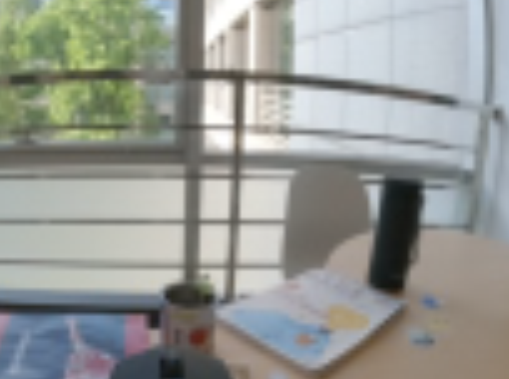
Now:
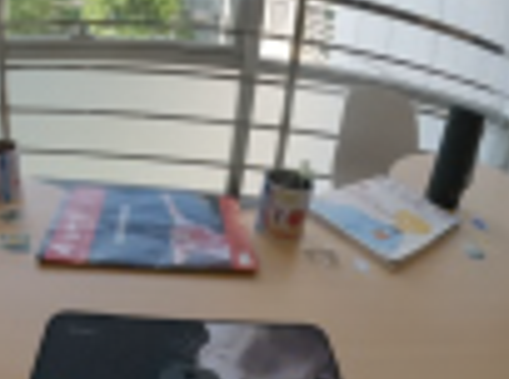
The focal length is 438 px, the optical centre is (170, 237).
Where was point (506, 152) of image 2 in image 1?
[470, 207]
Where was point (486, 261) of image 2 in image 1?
[436, 345]
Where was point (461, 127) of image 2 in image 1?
[397, 201]
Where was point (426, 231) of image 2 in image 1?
[362, 325]
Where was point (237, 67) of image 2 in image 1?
[182, 163]
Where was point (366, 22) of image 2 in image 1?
[316, 97]
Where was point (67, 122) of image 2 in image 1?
[18, 231]
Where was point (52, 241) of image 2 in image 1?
out of view
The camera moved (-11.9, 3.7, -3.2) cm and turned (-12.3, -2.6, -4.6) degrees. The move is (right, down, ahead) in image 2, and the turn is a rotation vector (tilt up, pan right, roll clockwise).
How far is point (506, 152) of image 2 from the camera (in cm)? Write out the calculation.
Same point in image 1: (470, 207)
Lens distortion: too large to triangulate
Depth ≈ 181.6 cm
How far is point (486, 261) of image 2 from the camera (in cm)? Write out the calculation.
Same point in image 1: (436, 345)
Lens distortion: too large to triangulate
Depth ≈ 60.5 cm
